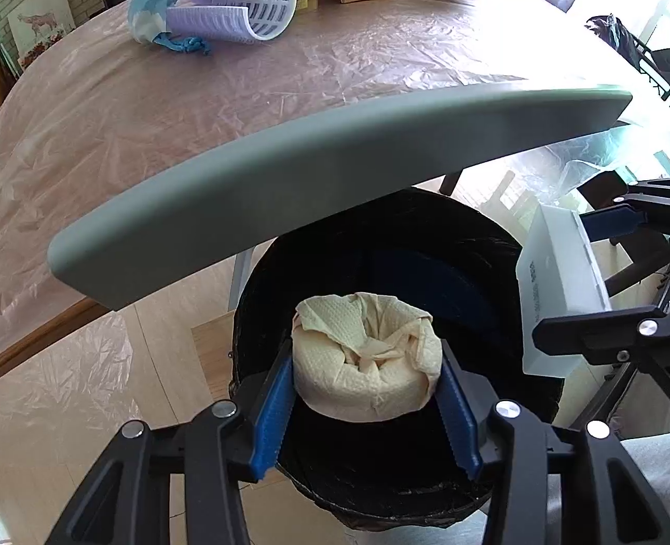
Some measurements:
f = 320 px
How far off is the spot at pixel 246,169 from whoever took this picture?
0.075 metres
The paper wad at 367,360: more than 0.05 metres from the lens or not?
yes
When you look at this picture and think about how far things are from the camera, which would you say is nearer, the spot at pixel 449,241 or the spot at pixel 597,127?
the spot at pixel 597,127
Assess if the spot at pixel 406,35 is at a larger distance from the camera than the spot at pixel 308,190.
yes
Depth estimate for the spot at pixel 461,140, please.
0.100 metres
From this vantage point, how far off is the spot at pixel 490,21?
0.160 metres
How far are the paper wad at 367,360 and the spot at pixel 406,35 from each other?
0.162 metres
